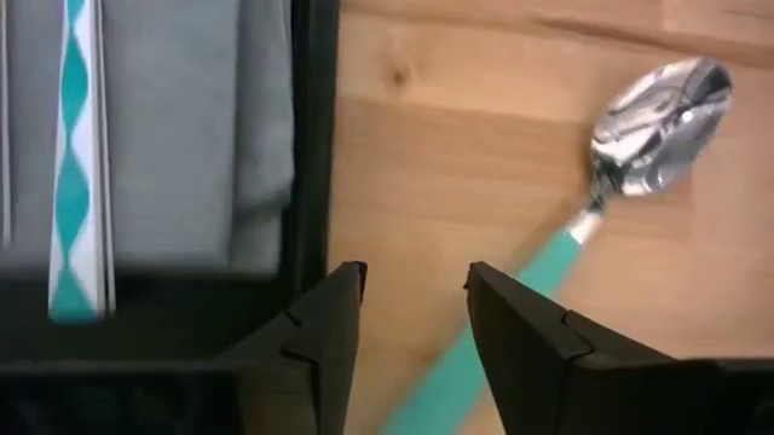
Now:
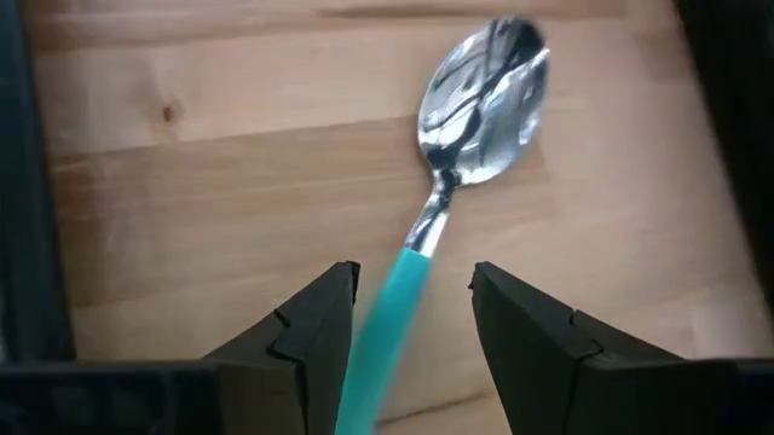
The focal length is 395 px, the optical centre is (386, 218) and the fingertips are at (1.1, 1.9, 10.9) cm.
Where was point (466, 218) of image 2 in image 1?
[613, 221]
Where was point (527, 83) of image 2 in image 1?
[710, 120]
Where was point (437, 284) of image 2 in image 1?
[579, 267]
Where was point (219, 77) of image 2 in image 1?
[442, 57]
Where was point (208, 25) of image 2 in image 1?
[442, 11]
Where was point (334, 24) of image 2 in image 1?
[538, 31]
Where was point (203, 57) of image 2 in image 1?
[433, 37]
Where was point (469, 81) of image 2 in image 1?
[664, 105]
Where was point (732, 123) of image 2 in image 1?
out of view
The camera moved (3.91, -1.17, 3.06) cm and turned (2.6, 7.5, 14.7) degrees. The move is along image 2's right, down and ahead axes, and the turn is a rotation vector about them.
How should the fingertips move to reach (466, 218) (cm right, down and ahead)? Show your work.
In image 1: (613, 221)
Lens distortion: small
With the camera's turn undone = (613, 221) rotated by (-2.6, -7.5, -14.7) degrees = (545, 190)
Parallax in x = 545 - 466 = 79 px
Pixels from centre = 545 - 386 = 159 px
Depth = (focal length × move right - pixels from centre × move ahead) / parallax = (395 × 3.91 - 159 × 3.06) / 79 = (1544.45 - 486.54) / 79 = 1057.91 / 79 = 13.4 cm
Right of the camera = (x - centre x) × depth / focal length = (466 - 386) × 13.4 / 395 = 2.7 cm
Down from the camera = (y - centre y) × depth / focal length = (218 - 218) × 13.4 / 395 = 0.0 cm
From the fingertips = (right, down, depth) - fingertips = (2.7, 0.0, 13.4) - (1.1, 1.9, 10.9) = (1.6, -1.9, 2.5) cm
Is that point where the fingertips would close? no
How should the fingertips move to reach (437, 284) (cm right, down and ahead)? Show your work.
In image 1: (579, 267)
Lens distortion: small
With the camera's turn undone = (579, 267) rotated by (-2.6, -7.5, -14.7) degrees = (527, 240)
Parallax in x = 527 - 437 = 90 px
Pixels from centre = 527 - 386 = 141 px
Depth = (focal length × move right - pixels from centre × move ahead) / parallax = (395 × 3.91 - 141 × 3.06) / 90 = (1544.45 - 431.46) / 90 = 1112.99 / 90 = 12.4 cm
Right of the camera = (x - centre x) × depth / focal length = (437 - 386) × 12.4 / 395 = 1.6 cm
Down from the camera = (y - centre y) × depth / focal length = (284 - 218) × 12.4 / 395 = 2.1 cm
From the fingertips = (right, down, depth) - fingertips = (1.6, 2.1, 12.4) - (1.1, 1.9, 10.9) = (0.5, 0.2, 1.5) cm
Is that point where the fingertips would close? maybe
